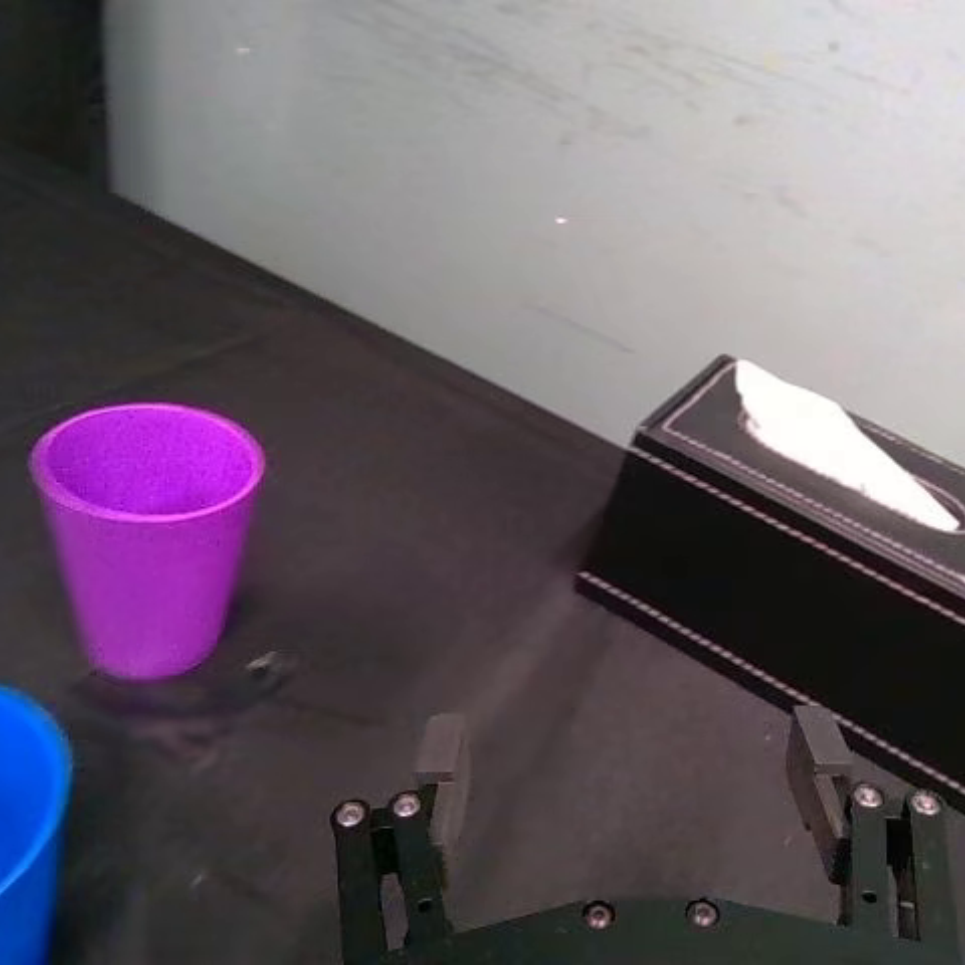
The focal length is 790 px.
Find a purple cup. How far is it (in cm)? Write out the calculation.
Location: (149, 483)
Endpoints: (129, 405), (205, 657)
Size in the image = sqrt((205 - 129)**2 + (657 - 405)**2) = 263 px
True size ~ 9.2 cm
Distance = focal length * true size / size in the image = 790 * 9.2 / 263 = 27.6 cm
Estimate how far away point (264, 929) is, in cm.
22.4
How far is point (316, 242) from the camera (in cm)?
87.7
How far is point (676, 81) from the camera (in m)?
0.644
